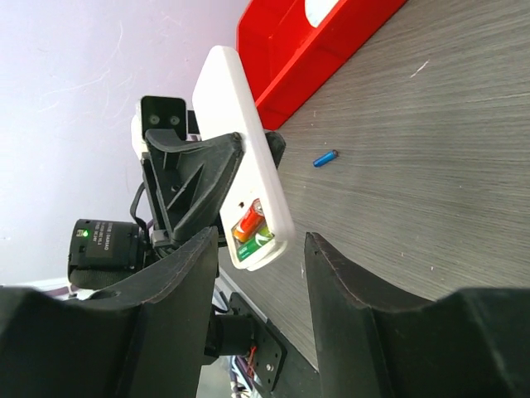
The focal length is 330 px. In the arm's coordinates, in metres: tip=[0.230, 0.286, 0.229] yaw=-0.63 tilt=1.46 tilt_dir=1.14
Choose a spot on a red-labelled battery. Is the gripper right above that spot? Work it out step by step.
Red-labelled battery: pixel (252, 219)
Spot straight below the gripper: (278, 241)
Error right in the picture ~ -0.015 m
Error up in the picture ~ 0.015 m
Picture right, in the arm's axes = (cos(yaw), sin(yaw)) = (cos(-0.63), sin(-0.63)) = (0.808, -0.589)
Picture up, in the arm's axes = (-sin(yaw), cos(yaw)) = (0.589, 0.808)
Move = error right * picture right + error up * picture up = -0.015 * (0.808, -0.589) + 0.015 * (0.589, 0.808) = (-0.003, 0.021) m
New position = tip + move = (0.230, 0.286) + (-0.003, 0.021) = (0.227, 0.307) m
Length of the move = sqrt((-0.003)**2 + 0.021**2) = 0.021 m
Lined up (within 0.02 m)? 0.021 >= 0.02, so no
